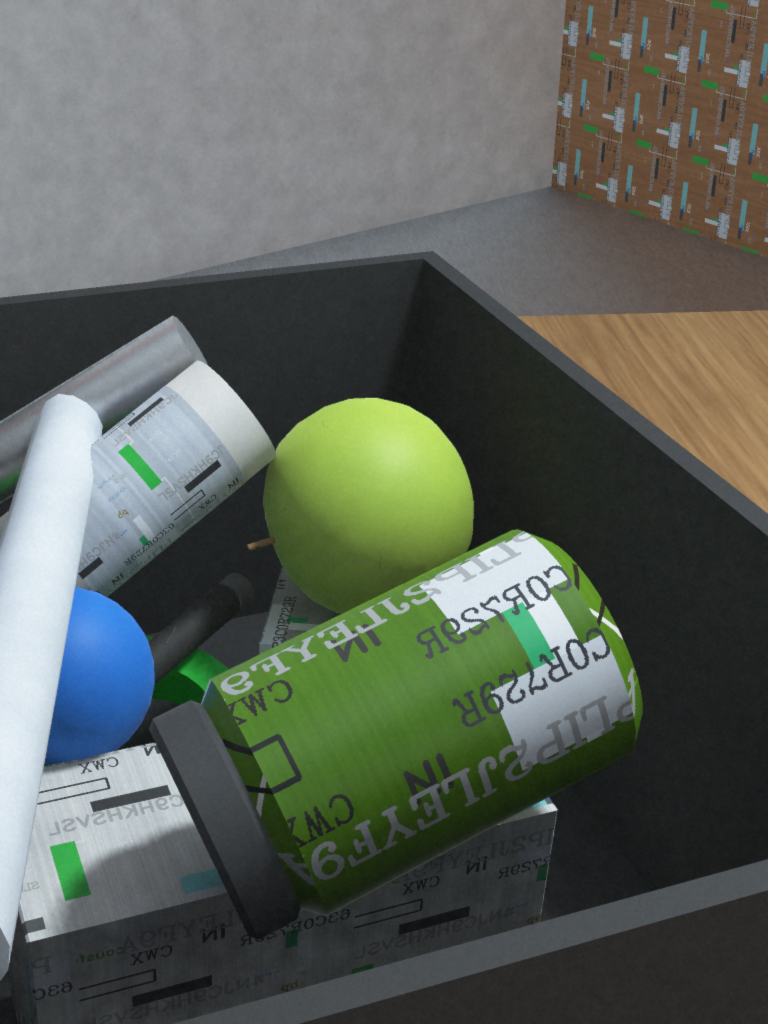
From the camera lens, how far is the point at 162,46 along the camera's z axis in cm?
302.1

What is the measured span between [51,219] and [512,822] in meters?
2.729

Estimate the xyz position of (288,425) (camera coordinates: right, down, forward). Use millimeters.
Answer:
(-43, -39, 681)

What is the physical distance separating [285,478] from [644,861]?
193mm

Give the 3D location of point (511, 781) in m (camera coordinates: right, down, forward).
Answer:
(0.033, 0.069, 0.391)

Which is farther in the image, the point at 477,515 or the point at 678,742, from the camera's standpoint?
the point at 477,515

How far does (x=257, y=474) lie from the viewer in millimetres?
687

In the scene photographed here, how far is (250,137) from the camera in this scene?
324.1 cm

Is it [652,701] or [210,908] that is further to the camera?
[652,701]

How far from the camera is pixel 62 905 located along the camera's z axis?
41.7 cm

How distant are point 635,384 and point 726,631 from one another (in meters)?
0.511

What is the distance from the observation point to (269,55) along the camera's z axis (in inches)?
125.70

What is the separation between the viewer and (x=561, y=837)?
58.7 centimetres

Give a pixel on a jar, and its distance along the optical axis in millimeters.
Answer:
(402, 729), 380 millimeters

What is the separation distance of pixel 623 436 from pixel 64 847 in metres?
0.231

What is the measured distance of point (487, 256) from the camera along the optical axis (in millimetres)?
3409

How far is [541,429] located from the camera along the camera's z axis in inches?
23.09

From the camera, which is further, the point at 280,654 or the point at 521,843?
the point at 521,843
